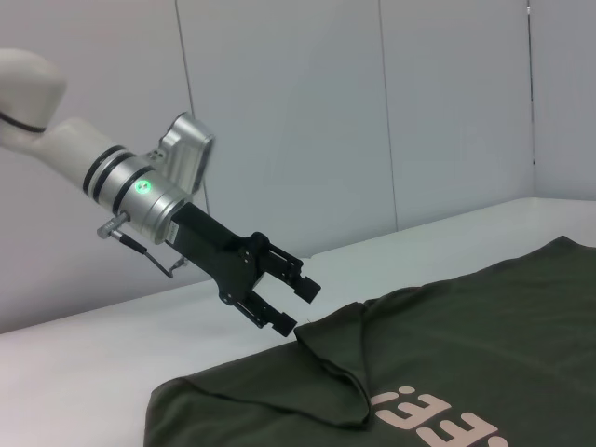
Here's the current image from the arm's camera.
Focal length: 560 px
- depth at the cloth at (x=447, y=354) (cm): 53.2
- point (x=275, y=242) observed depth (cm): 100.3
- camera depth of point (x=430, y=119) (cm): 113.5
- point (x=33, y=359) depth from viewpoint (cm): 66.4
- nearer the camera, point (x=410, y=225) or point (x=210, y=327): point (x=210, y=327)
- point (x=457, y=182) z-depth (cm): 119.2
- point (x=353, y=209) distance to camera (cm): 107.4
